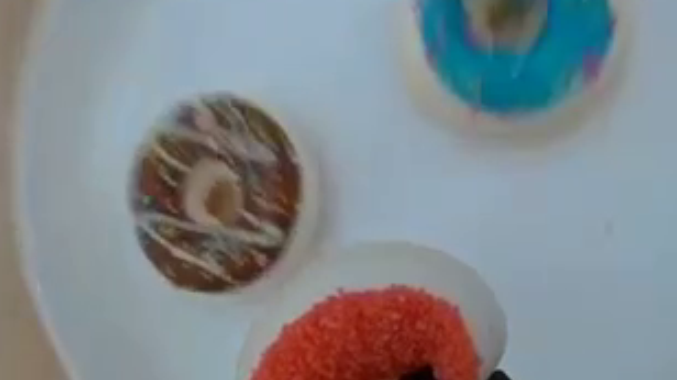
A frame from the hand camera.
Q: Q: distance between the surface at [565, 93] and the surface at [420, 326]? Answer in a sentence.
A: The distance of the surface at [565, 93] from the surface at [420, 326] is about 8.3cm.
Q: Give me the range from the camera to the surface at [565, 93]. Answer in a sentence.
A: The depth of the surface at [565, 93] is 15.9cm.
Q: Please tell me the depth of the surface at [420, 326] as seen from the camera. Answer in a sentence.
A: The estimated depth of the surface at [420, 326] from the camera is 9.8cm.
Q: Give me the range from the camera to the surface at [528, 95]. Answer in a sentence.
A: In camera coordinates, the surface at [528, 95] has a depth of 16.0cm.
